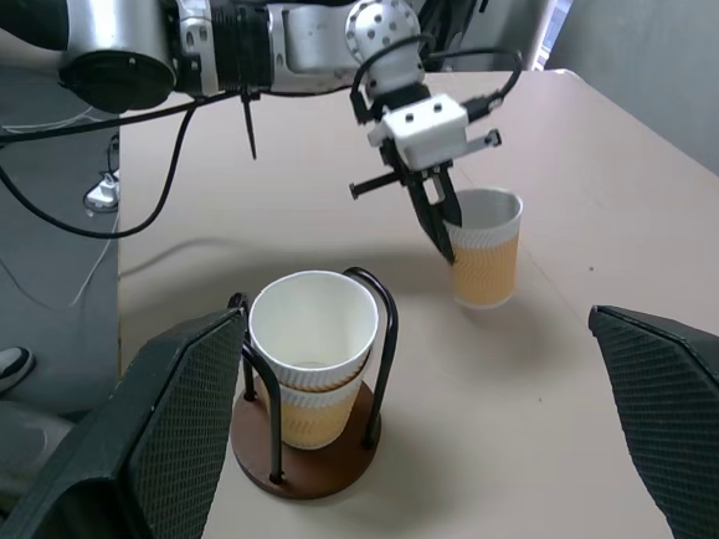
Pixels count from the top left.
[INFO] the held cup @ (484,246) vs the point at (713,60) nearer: the held cup @ (484,246)
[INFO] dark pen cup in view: NO
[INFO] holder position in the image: (314,473)
